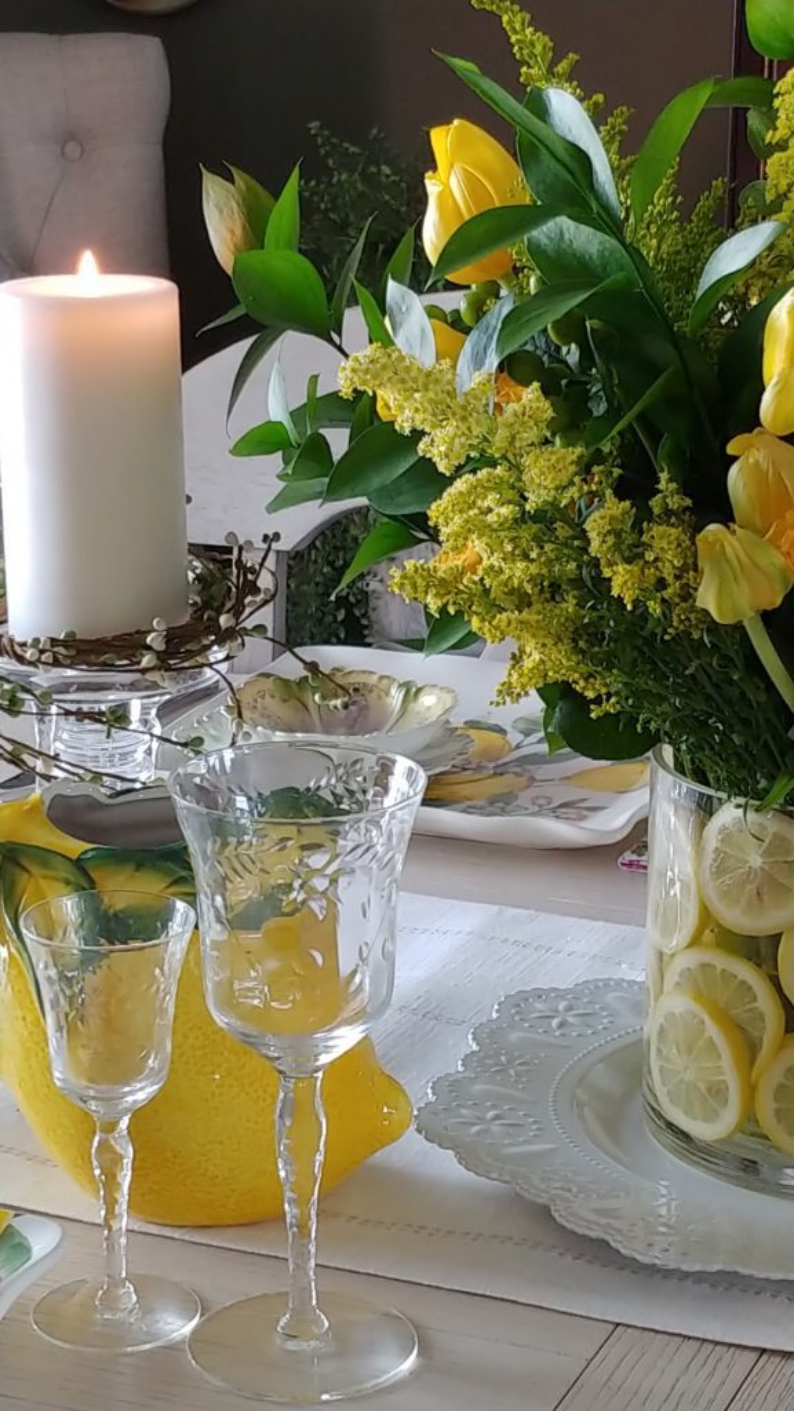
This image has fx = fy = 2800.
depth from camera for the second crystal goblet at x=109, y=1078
~94.1 cm.
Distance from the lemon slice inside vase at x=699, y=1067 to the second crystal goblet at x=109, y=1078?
~21.9 cm.
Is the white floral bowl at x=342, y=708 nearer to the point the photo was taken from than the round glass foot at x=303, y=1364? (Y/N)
N.
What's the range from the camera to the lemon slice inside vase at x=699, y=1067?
~101.4 cm.
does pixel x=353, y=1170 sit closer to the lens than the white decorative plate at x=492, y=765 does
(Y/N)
Y.
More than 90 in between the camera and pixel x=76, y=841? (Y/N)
N.
